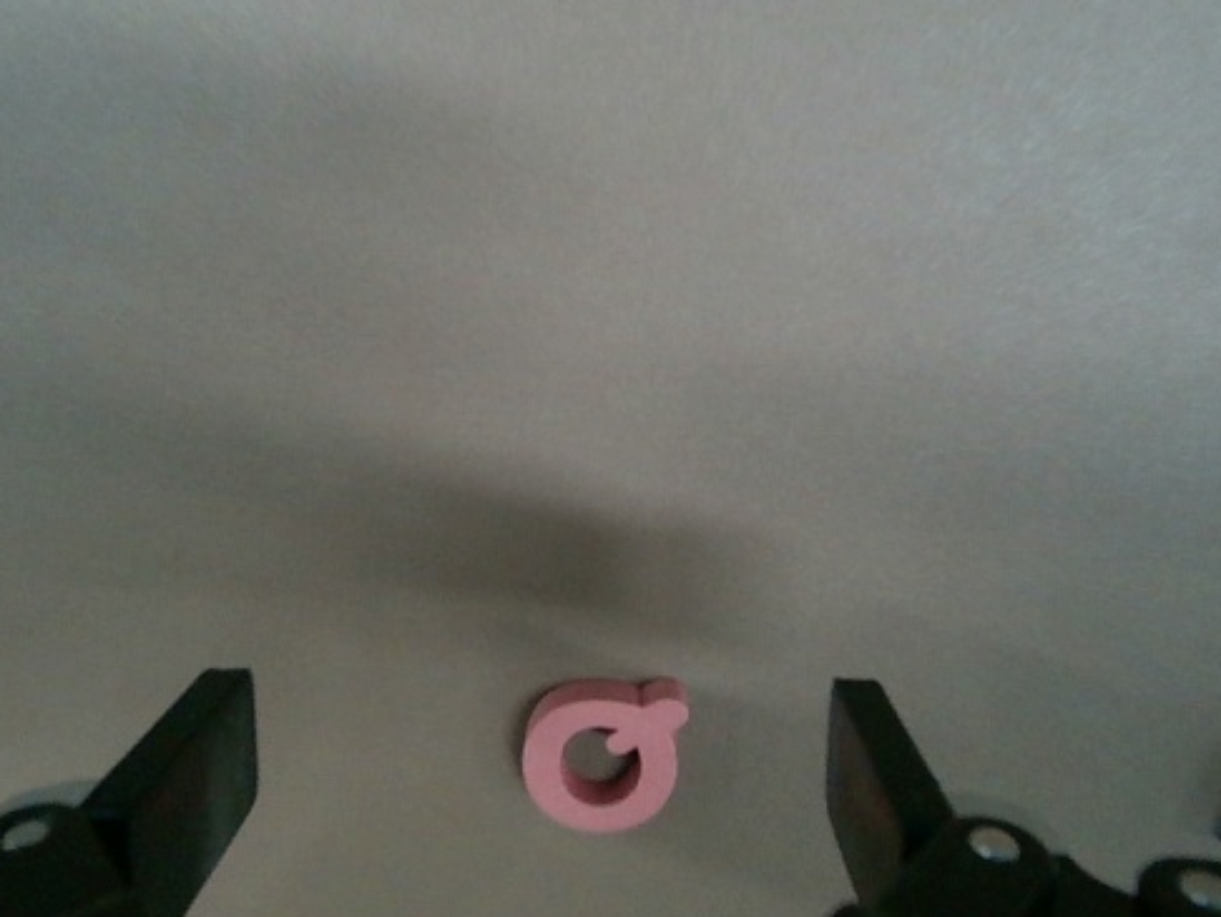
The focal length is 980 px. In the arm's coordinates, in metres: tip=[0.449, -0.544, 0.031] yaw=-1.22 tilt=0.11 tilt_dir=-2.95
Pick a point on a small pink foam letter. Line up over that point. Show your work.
Small pink foam letter: pixel (639, 717)
Spot straight below the gripper: (560, 614)
Gap right in the image ≈ 0.016 m
Gap up in the image ≈ -0.021 m
Image right, in the arm's axes = (cos(yaw), sin(yaw)) = (cos(-1.22), sin(-1.22)) = (0.344, -0.939)
Image up, in the arm's axes = (-sin(yaw), cos(yaw)) = (0.939, 0.344)
Move = gap right * image right + gap up * image up = 0.016 * (0.344, -0.939) + (-0.021) * (0.939, 0.344) = (-0.014, -0.022) m
Target = tip + move = (0.449, -0.544) + (-0.014, -0.022) = (0.435, -0.566) m
Length of the move = sqrt((-0.014)^2 + (-0.022)^2) = 0.026 m
Lined up before the move (within 0.02 m)? 0.026 >= 0.02, so no
